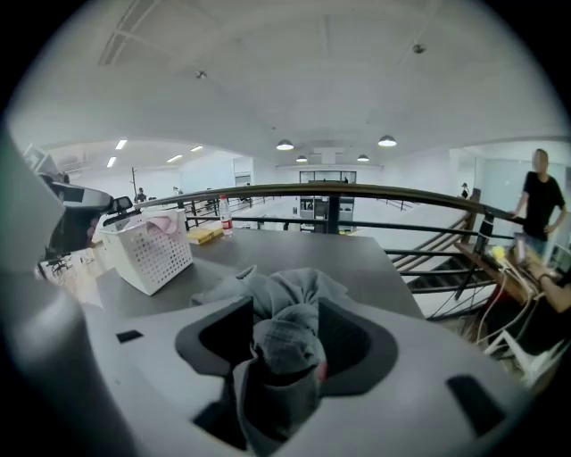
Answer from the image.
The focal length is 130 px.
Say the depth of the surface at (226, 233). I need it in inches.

About 29.7 inches.

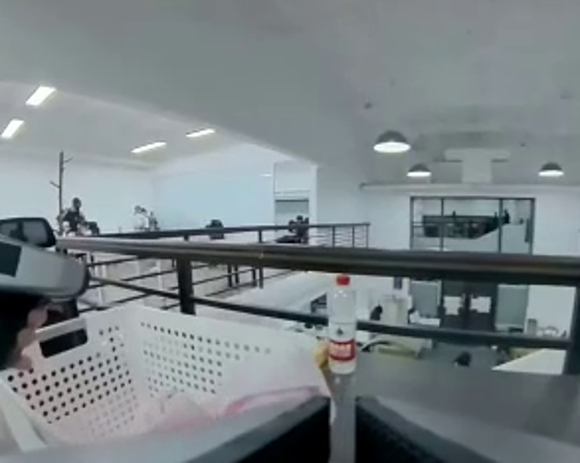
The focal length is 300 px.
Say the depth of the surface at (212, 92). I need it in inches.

About 124.0 inches.

